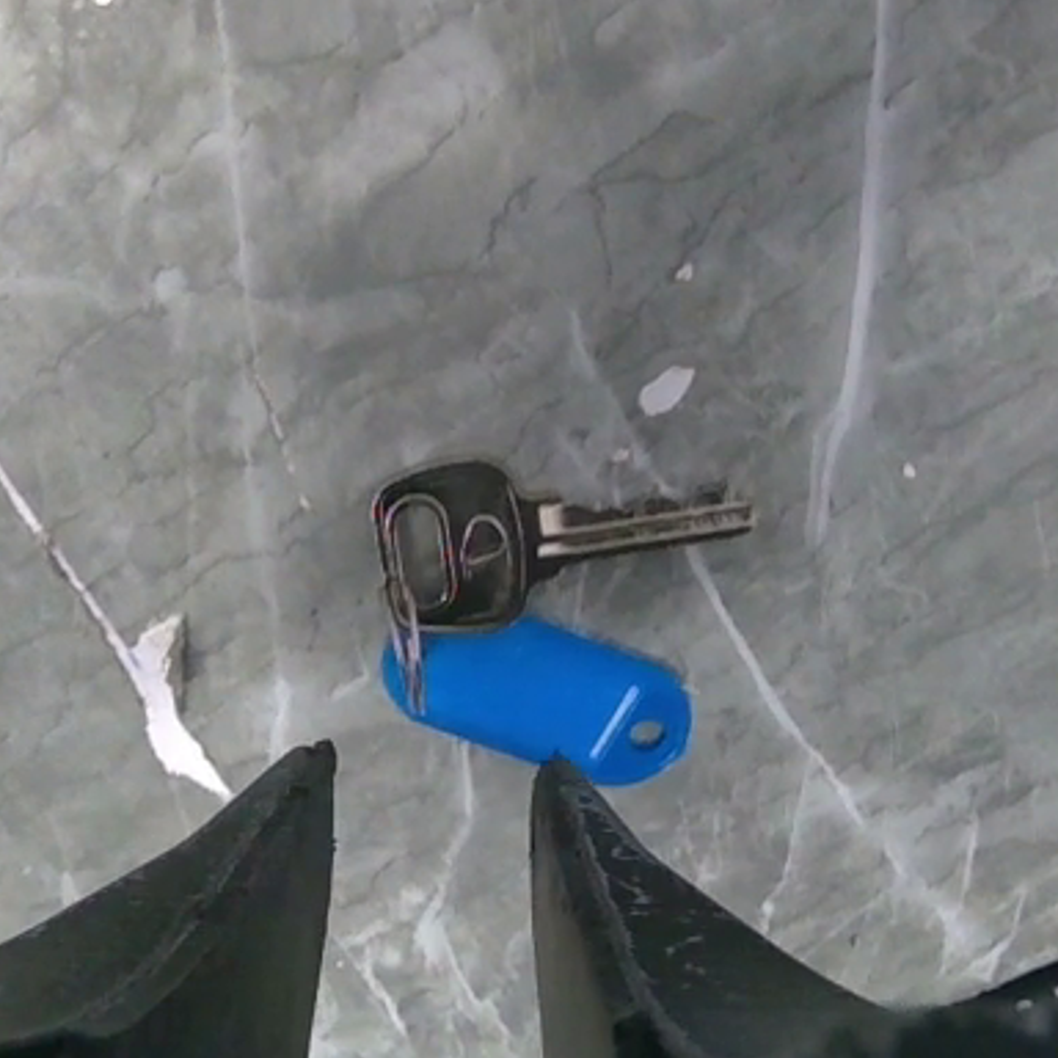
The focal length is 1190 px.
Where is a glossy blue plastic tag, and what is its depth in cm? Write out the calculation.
Location: (535, 690)
Endpoints: (424, 653), (684, 743)
Size in pixels = √((684 - 424)² + (743 - 653)²) = 275 px
Real size ≈ 4.4 cm
Depth = focal length × real size / size in pixels = 1190 × 4.4 / 275 = 19.0 cm
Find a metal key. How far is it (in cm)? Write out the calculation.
Location: (478, 538)
Endpoints: (384, 562), (731, 498)
Size in pixels = √((731 - 384)² + (562 - 498)²) = 353 px
Real size ≈ 5.0 cm
Depth = focal length × real size / size in pixels = 1190 × 5.0 / 353 = 16.9 cm
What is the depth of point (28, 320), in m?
0.148
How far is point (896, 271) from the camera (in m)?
0.155
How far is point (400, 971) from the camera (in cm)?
20.5
